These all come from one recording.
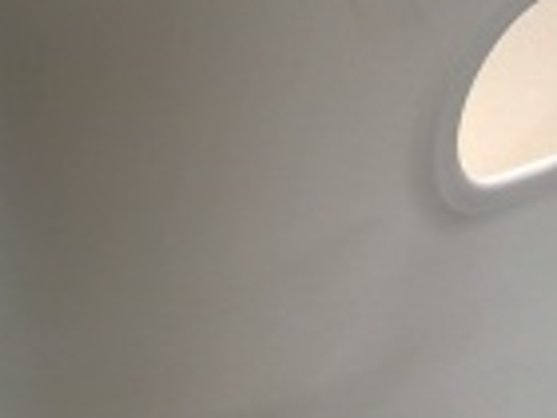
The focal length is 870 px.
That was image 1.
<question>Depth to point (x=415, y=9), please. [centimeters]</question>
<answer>10.8 centimetres</answer>
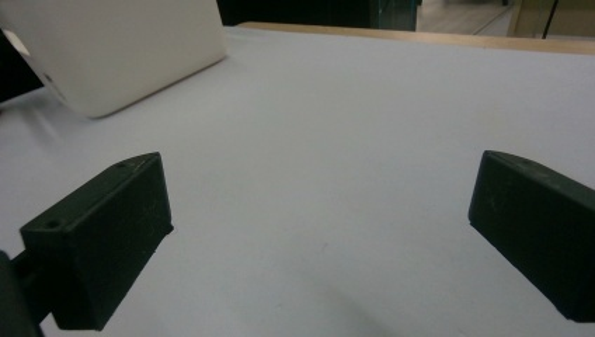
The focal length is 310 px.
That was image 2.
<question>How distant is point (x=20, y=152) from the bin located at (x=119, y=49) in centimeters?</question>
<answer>16.8 centimetres</answer>
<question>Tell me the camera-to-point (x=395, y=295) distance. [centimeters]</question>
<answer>15.0 centimetres</answer>
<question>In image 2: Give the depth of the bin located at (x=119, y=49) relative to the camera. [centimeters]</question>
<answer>37.5 centimetres</answer>
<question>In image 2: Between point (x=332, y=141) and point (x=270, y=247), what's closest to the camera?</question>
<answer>point (x=270, y=247)</answer>
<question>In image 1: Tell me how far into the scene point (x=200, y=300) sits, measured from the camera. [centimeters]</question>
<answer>11.4 centimetres</answer>
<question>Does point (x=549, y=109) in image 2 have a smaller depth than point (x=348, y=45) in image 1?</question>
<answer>no</answer>
